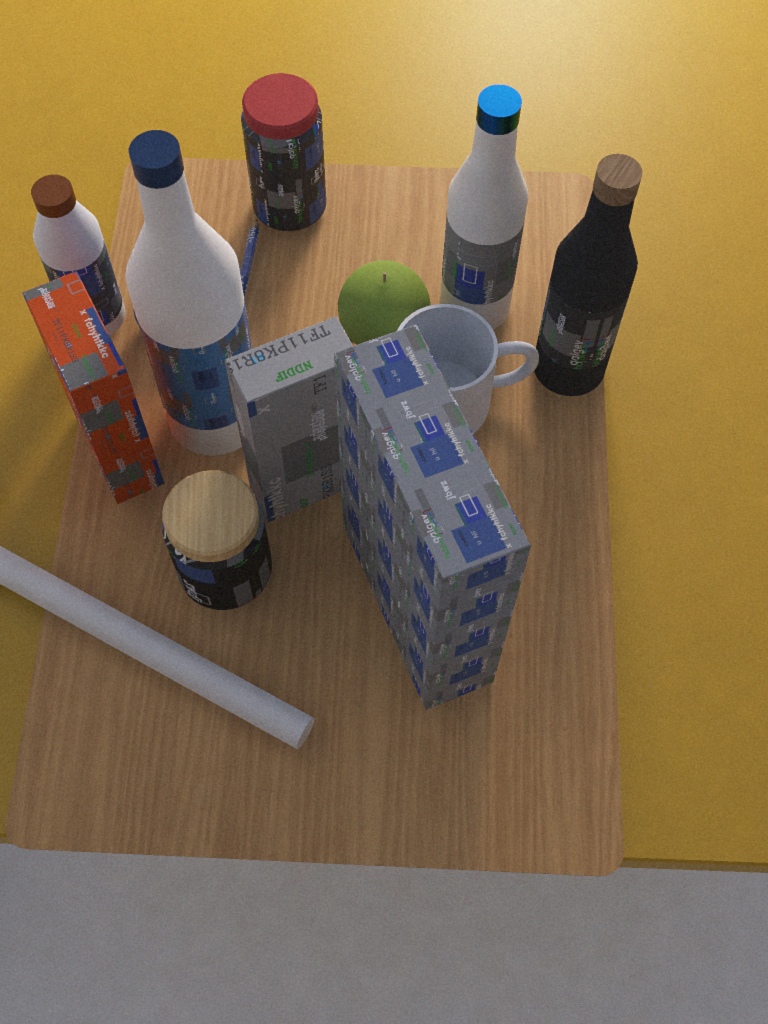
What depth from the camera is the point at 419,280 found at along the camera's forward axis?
0.967 meters

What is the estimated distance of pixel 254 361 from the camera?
0.790 m

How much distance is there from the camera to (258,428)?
80.9cm

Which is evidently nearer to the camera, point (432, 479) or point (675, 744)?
point (432, 479)

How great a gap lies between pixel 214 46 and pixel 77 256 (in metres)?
0.362

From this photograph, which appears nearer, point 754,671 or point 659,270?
point 754,671

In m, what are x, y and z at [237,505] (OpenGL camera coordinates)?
(-0.101, 0.004, -0.829)

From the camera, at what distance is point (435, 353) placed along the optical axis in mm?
986

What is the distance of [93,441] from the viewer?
853 mm

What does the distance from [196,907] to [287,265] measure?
3.386 ft

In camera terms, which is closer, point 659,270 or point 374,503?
point 374,503

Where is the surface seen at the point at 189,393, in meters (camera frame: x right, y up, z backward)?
(-0.142, 0.086, -0.878)

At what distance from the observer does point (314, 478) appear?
0.907 m

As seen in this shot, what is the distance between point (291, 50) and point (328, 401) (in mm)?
504

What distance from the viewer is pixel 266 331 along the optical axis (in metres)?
1.013

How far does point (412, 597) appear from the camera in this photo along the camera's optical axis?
75.8cm

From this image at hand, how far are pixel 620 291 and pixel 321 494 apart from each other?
0.271 meters
